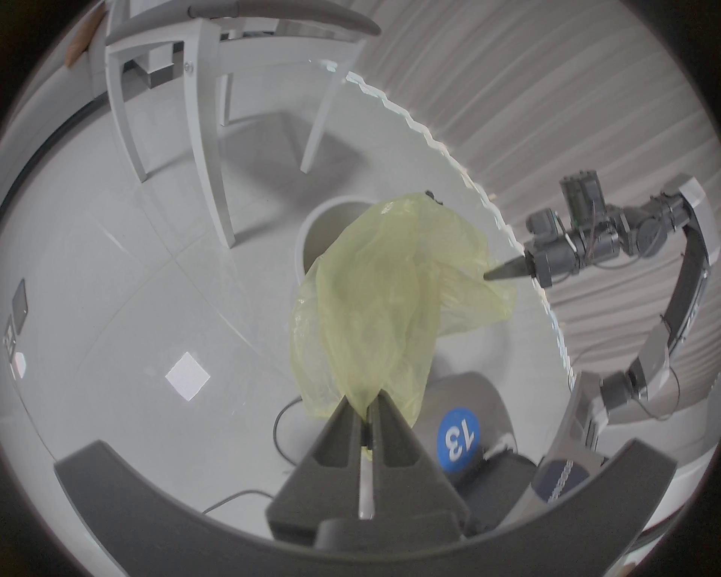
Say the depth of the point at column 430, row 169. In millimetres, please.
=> 911 millimeters
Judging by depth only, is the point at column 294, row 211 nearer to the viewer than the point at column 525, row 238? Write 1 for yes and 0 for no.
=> 1
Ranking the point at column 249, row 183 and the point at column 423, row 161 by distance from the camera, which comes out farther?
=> The point at column 423, row 161
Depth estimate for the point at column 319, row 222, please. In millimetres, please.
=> 248 millimeters
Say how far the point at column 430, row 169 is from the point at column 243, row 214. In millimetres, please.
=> 943 millimeters
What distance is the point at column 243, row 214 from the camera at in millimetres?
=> 425 millimeters
